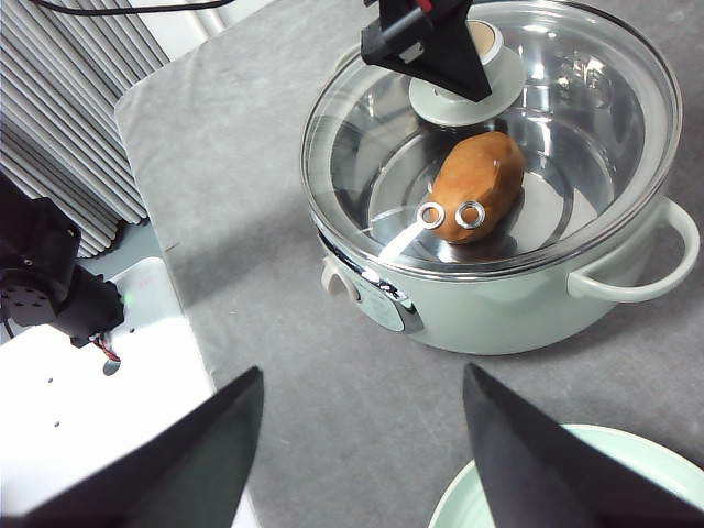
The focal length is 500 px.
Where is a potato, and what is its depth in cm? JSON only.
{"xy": [482, 169], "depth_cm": 35.1}
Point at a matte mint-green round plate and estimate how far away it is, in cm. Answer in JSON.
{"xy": [463, 508], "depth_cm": 32.6}
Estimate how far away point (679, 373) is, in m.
0.34
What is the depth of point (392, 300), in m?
0.32
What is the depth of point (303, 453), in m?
0.39
